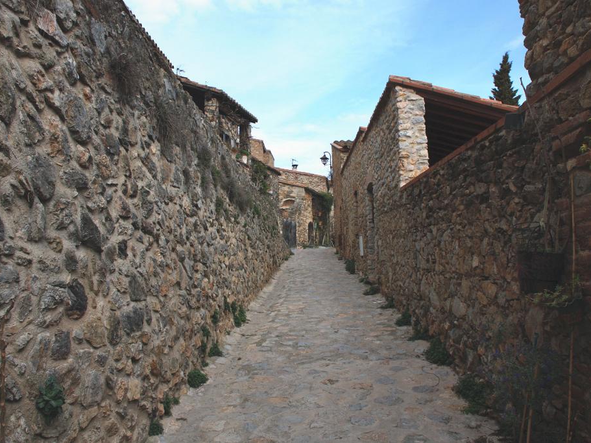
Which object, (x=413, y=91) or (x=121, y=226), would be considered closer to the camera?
(x=121, y=226)

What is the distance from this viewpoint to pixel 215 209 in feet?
21.5

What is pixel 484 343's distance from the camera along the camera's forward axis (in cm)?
386

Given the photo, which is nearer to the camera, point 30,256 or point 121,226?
point 30,256

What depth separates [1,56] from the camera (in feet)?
7.34

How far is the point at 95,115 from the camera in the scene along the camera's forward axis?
124 inches

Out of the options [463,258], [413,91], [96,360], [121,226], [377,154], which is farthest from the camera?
[377,154]

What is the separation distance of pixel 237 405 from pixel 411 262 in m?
3.74

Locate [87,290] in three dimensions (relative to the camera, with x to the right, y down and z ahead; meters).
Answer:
(-1.44, 0.48, 2.73)

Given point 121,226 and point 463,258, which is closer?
point 121,226

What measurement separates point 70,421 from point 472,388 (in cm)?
337

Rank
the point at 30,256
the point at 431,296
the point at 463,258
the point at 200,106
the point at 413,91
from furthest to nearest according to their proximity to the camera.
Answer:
the point at 200,106 > the point at 413,91 > the point at 431,296 > the point at 463,258 > the point at 30,256

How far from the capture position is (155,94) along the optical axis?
14.7ft

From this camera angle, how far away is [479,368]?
3.91m

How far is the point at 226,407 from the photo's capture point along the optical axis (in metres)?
3.96

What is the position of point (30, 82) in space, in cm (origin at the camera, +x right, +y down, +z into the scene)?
(-165, -87, 246)

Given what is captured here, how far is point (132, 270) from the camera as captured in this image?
134 inches

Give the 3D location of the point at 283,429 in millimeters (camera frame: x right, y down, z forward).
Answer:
(-109, 1813, 3483)

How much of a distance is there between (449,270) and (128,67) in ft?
13.7

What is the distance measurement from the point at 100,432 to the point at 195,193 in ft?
11.3

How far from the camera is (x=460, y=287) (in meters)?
4.55

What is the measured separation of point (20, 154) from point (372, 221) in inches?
359

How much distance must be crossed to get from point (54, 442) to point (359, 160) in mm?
11286
